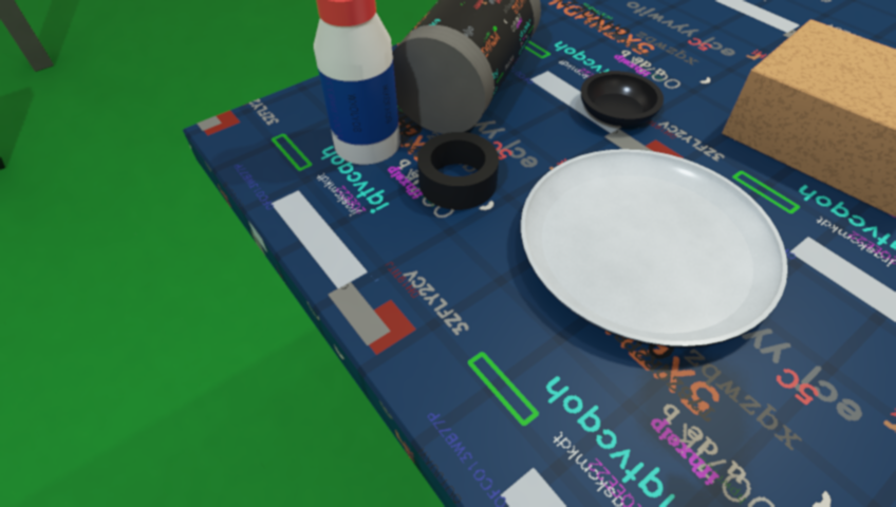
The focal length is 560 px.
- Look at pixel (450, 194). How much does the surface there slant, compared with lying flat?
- roughly 90 deg
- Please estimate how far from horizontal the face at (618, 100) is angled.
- roughly 0 deg
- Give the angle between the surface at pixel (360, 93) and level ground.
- roughly 90 deg
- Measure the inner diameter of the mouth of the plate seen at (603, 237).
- roughly 130 mm
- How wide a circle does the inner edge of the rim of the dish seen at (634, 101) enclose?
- roughly 46 mm
